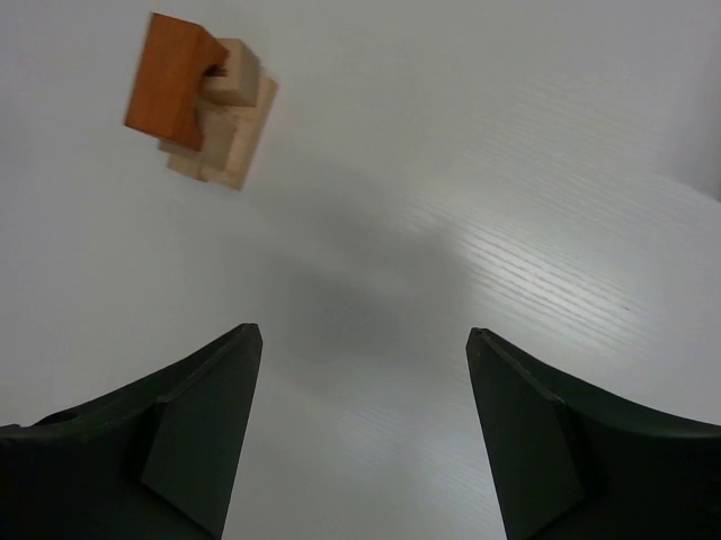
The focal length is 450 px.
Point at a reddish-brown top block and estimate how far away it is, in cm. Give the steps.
Position in the image: (181, 51)
Edges: (161, 138), (192, 23)
Apparent size = √((192 − 161)² + (138 − 23)²) = 119 px
True size ≈ 5.9 cm
Depth = focal length × true size ÷ apparent size = 450 × 5.9 ÷ 119 = 22.3 cm
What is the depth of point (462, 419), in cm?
28.4
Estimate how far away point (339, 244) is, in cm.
28.9
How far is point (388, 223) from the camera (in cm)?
28.3
